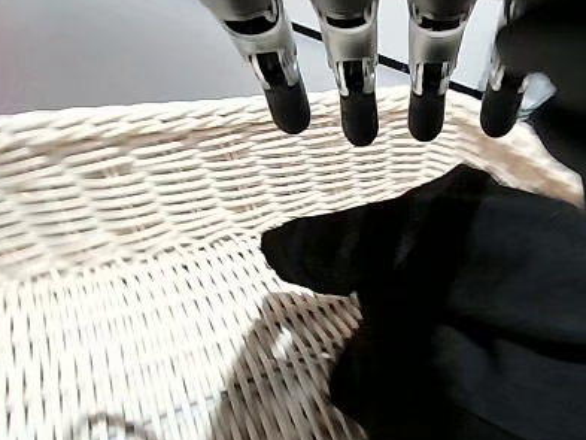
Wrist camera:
What distance separates the spot at x=123, y=324 from the camera? Tell me briefly. Answer: Looks like 9.5 in.
Can you tell me which is farther away, the spot at x=261, y=145 or the spot at x=290, y=398? Answer in a sentence. Answer: The farther one is the spot at x=261, y=145.
Give me the depth of the spot at x=190, y=185. Answer in a sentence. Answer: I'd say 10.5 in.
